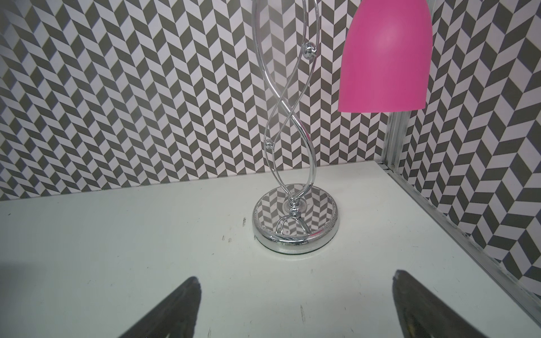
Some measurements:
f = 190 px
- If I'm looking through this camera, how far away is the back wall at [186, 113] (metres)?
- 0.417m
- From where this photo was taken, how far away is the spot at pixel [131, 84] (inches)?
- 15.4in
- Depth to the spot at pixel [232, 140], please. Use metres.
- 0.445m
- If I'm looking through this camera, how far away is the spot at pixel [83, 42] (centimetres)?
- 35.6cm
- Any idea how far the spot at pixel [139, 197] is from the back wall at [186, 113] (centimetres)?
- 20.1cm
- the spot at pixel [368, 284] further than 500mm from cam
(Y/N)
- N
